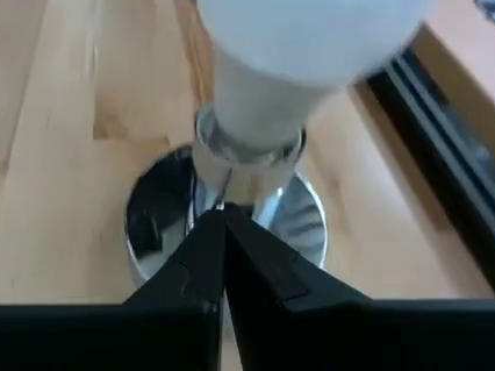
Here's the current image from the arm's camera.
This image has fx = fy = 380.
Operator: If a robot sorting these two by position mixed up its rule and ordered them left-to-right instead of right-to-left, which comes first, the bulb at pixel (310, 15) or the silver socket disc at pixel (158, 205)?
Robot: the silver socket disc
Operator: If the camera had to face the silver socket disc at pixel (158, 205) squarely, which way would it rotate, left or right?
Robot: left
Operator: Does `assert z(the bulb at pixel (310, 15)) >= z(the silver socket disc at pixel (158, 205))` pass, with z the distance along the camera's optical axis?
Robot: no
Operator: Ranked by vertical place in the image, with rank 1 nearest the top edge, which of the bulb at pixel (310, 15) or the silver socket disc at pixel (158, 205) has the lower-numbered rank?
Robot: the bulb
